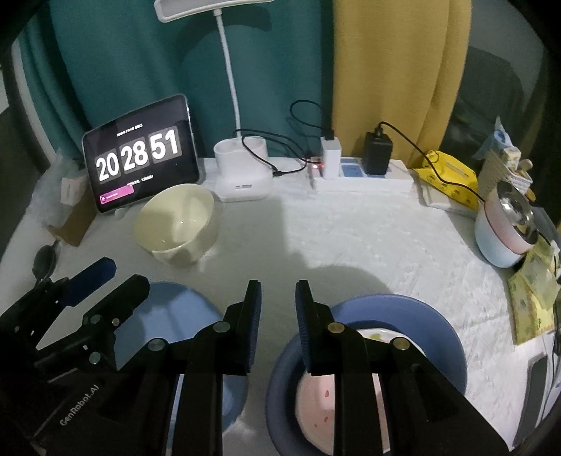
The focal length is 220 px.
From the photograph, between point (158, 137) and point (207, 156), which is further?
point (207, 156)

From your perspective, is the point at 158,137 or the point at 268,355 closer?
the point at 268,355

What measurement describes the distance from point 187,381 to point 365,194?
0.360m

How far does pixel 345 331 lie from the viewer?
0.075 meters

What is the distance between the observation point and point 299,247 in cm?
29.1

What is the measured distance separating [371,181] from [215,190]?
270 millimetres

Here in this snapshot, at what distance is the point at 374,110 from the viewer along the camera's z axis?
29.0 cm

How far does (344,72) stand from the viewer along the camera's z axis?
249 millimetres

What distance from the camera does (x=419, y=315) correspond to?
146mm

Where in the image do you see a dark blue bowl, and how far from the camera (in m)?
[421,316], 0.145 m

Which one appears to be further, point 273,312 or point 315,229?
point 315,229

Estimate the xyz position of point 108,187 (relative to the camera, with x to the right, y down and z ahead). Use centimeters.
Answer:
(-33.8, -8.2, 32.8)

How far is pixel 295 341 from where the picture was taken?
14.1 cm

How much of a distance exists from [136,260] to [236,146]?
9.81 inches

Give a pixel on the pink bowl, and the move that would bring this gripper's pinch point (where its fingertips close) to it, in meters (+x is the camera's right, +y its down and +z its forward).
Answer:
(316,393), offset (0.038, 0.131, 0.041)

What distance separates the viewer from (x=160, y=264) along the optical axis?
283 mm

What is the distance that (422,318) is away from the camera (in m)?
0.144

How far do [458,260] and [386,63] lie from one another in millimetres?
314

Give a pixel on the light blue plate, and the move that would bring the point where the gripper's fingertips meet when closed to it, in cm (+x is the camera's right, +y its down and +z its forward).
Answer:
(175, 309), offset (-11.9, 5.7, 8.9)

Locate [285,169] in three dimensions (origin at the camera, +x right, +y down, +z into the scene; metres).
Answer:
(0.015, -0.110, 0.395)
